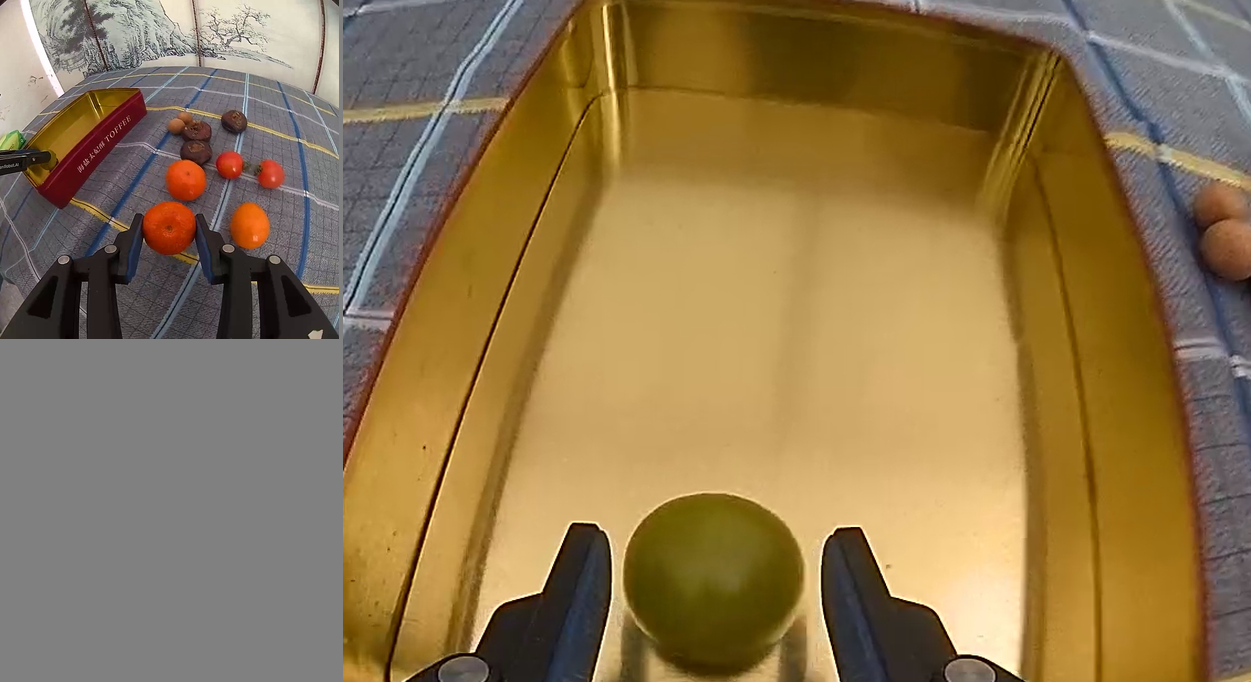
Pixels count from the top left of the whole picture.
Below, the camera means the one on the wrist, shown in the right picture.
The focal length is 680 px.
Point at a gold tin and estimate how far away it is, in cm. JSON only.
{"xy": [1097, 326], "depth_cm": 17.7}
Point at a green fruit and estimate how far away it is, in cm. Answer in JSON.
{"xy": [716, 578], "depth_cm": 12.6}
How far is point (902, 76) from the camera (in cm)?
23.0
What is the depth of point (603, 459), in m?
0.175
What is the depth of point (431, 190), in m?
0.230
